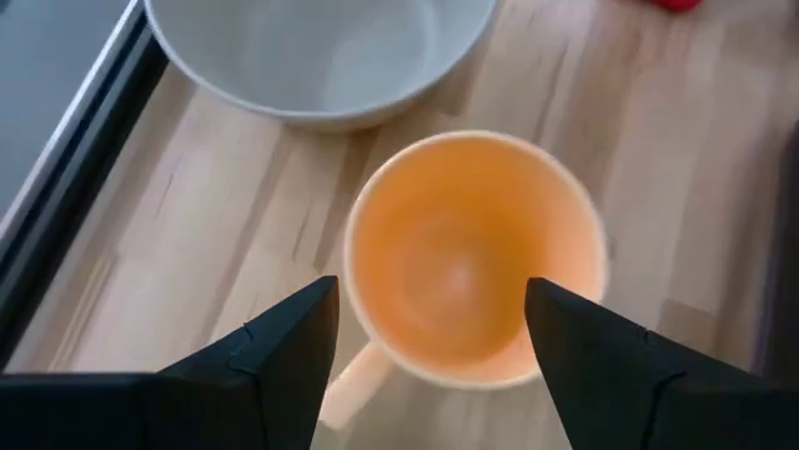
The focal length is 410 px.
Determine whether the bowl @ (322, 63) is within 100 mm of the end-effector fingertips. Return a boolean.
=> false
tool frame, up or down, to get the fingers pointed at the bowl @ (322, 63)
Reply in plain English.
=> Move the gripper up.
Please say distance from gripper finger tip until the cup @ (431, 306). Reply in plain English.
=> 103 mm from the fingertips.
